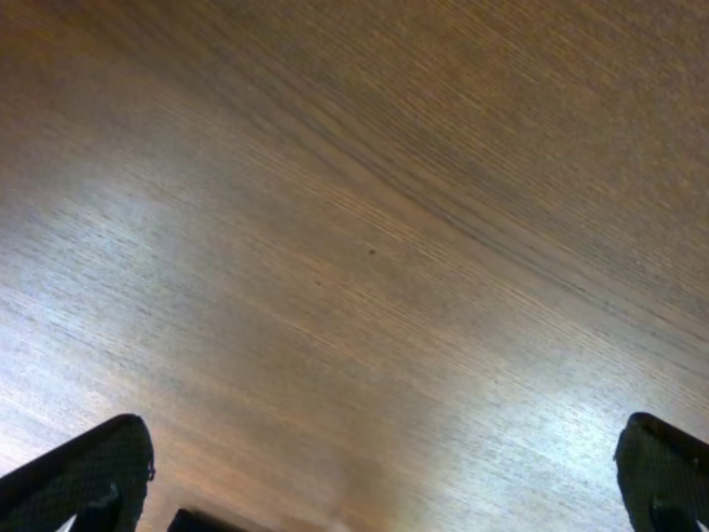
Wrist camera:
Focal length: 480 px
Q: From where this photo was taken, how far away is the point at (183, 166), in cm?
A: roughly 27.0 centimeters
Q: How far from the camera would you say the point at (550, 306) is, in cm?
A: roughly 26.7 centimeters
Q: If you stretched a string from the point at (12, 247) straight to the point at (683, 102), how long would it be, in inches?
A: roughly 15.2 inches
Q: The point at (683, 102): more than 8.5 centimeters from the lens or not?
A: yep
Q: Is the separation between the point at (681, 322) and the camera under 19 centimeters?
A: nope
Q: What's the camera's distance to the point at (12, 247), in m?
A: roughly 0.315 meters
